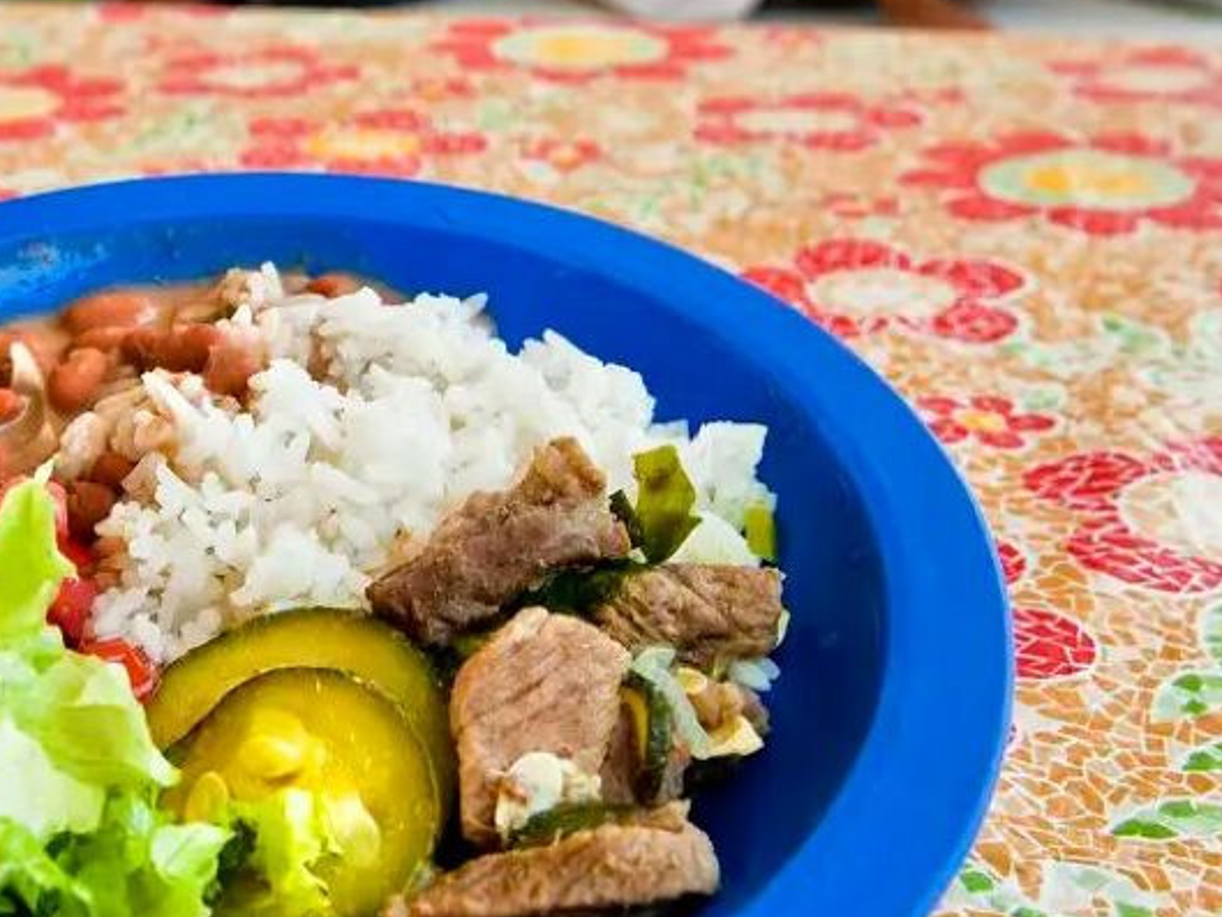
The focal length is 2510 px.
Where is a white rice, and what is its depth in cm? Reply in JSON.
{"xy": [359, 456], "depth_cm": 38.9}
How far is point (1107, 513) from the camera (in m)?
0.427
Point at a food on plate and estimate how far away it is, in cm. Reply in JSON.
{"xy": [285, 735], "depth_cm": 31.0}
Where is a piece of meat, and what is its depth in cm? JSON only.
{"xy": [534, 915], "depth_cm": 28.8}
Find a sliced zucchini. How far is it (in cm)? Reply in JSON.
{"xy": [303, 654], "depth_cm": 32.7}
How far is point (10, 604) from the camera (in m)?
0.314
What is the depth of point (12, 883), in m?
0.288
